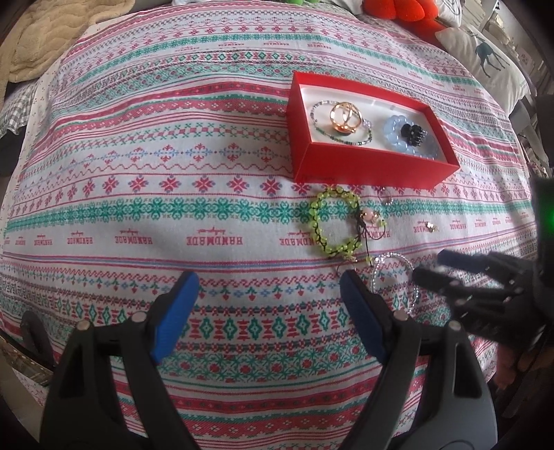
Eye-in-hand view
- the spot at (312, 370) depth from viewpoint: 13 centimetres
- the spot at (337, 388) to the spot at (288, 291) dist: 9 centimetres
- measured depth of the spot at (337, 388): 12 centimetres
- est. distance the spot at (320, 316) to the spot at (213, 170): 15 centimetres
